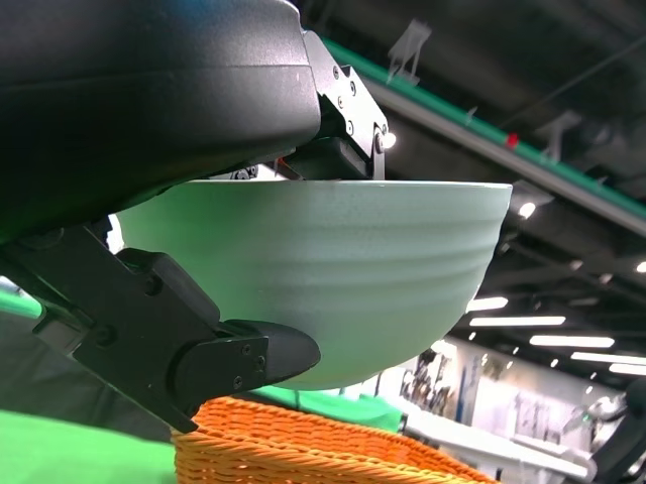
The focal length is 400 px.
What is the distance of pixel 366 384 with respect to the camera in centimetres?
113.8

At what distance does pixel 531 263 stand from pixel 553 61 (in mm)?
3154

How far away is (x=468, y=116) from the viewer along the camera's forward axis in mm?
3360

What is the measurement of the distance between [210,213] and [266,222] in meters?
0.02

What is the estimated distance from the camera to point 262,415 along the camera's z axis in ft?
1.45

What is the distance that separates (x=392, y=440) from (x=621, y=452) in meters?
1.68

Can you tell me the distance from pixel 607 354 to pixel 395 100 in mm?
5430

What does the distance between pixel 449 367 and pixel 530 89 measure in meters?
3.61

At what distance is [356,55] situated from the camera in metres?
3.33

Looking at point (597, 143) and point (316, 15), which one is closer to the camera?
point (316, 15)

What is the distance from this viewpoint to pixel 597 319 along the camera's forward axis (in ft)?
20.08

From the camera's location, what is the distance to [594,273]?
530.6 cm

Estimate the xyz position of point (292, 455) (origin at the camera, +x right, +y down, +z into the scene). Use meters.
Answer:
(-0.026, 0.146, 0.270)

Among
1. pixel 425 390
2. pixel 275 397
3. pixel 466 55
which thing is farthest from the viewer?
pixel 425 390

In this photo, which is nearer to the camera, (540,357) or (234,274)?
(234,274)

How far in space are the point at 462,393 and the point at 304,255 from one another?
19.148ft

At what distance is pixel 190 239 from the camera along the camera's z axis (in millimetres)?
108

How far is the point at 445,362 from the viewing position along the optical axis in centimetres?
531.9

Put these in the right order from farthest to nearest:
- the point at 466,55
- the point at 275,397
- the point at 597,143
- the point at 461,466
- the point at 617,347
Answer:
1. the point at 617,347
2. the point at 597,143
3. the point at 466,55
4. the point at 275,397
5. the point at 461,466

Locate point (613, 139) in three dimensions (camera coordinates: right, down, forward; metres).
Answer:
(2.511, -0.915, 3.451)

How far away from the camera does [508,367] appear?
216.49 inches

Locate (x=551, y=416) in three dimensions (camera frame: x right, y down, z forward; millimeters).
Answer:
(3097, 2430, 5442)

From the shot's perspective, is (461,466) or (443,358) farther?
(443,358)
